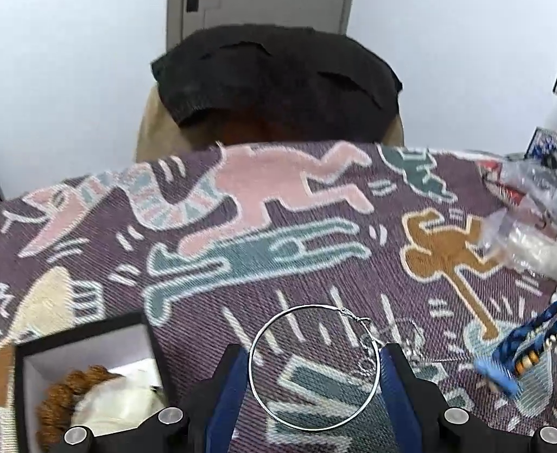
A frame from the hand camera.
From the camera, the surface at (406, 288) is more distant than the surface at (352, 365) by 6 cm.
The surface at (289, 272) lies at roughly 30 cm from the camera.
Measured point to point, the surface at (406, 288) and the surface at (381, 188) are 17 cm apart.
